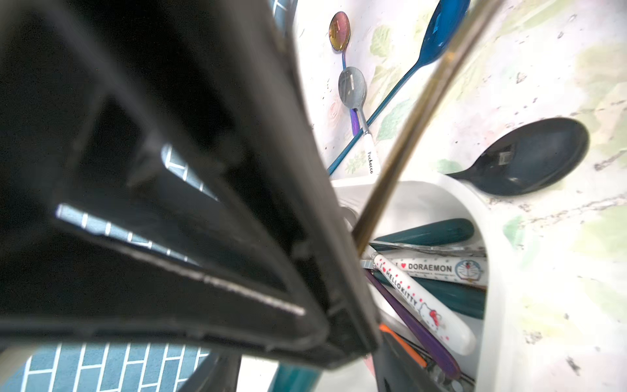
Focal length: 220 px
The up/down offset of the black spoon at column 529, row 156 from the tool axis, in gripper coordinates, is 2.2in up.
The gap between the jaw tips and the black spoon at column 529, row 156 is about 6.0in.
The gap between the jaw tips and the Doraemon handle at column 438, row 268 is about 4.0in.
